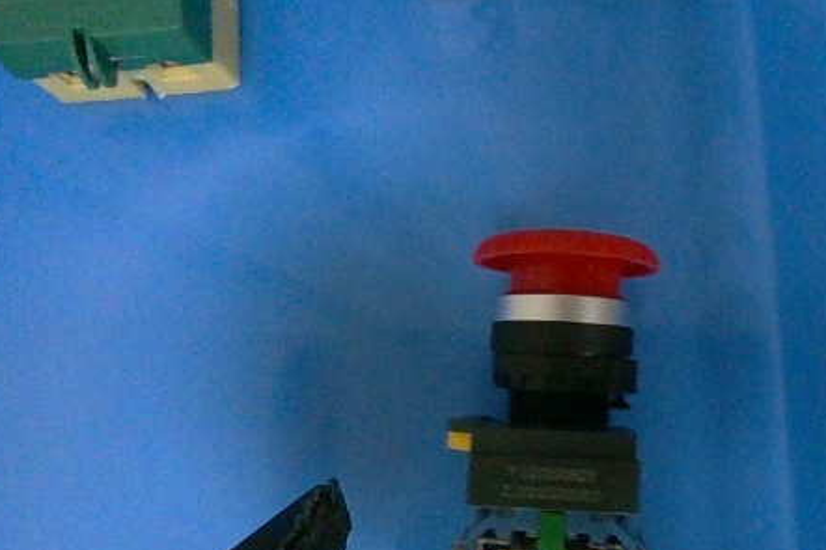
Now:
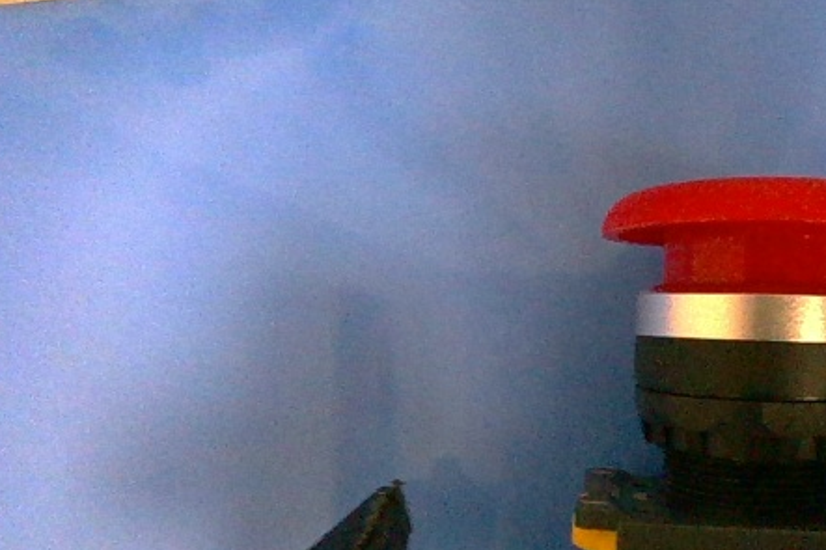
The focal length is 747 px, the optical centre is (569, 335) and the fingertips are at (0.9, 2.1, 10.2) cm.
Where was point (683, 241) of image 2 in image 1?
[520, 266]
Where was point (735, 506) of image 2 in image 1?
[545, 423]
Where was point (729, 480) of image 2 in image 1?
[541, 406]
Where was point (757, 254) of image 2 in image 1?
[562, 273]
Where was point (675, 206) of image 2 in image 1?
[516, 244]
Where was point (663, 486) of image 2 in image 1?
[507, 416]
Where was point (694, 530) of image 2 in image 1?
[516, 431]
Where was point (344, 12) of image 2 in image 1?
[314, 117]
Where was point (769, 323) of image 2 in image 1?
[565, 311]
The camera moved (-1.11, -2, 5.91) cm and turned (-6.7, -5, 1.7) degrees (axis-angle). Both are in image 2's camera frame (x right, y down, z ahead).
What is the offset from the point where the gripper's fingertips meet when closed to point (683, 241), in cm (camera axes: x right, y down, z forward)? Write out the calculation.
In image 1: (520, 266)
Lens distortion: small
Corrected for the turn = (520, 266) rotated by (6.7, 5, -1.7) degrees = (582, 177)
Parallax in x = 582 − 683 = -101 px
Pixels from centre = 582 − 569 = 13 px
Depth = (focal length × move right − pixels from centre × move ahead) ÷ parallax = (747 × (-1.11) − 13 × 5.91) ÷ (-101) = (-829.17 − 76.83) ÷ (-101) = -906 ÷ (-101) = 9.0 cm
Right of the camera = (x − centre x) × depth ÷ focal length = (683 − 569) × 9.0 ÷ 747 = 1.4 cm
Down from the camera = (y − centre y) × depth ÷ focal length = (241 − 335) × 9.0 ÷ 747 = -1.1 cm
Offset = (right, down, depth) − fingertips = (1.4, -1.1, 9.0) − (0.9, 2.1, 10.2) = (0.5, -3.2, -1.2) cm
Is that point where the fingertips would close? no
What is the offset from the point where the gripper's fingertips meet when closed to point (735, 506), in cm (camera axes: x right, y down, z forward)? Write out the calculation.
In image 1: (545, 423)
Lens distortion: small
Corrected for the turn = (545, 423) rotated by (6.7, 5, -1.7) degrees = (612, 335)
Parallax in y = 335 − 506 = -171 px
Pixels from centre = 335 − 335 = 0 px
Depth = (focal length × move down − pixels from centre × move ahead) ÷ parallax = (747 × (-2) − 0 × 5.91) ÷ (-171) = (-1494 − 0) ÷ (-171) = -1494 ÷ (-171) = 8.7 cm
Right of the camera = (x − centre x) × depth ÷ focal length = (735 − 569) × 8.7 ÷ 747 = 1.9 cm
Down from the camera = (y − centre y) × depth ÷ focal length = (506 − 335) × 8.7 ÷ 747 = 2.0 cm
Offset = (right, down, depth) − fingertips = (1.9, 2.0, 8.7) − (0.9, 2.1, 10.2) = (1.0, -0.1, -1.5) cm
Is that point where the fingertips would close? yes
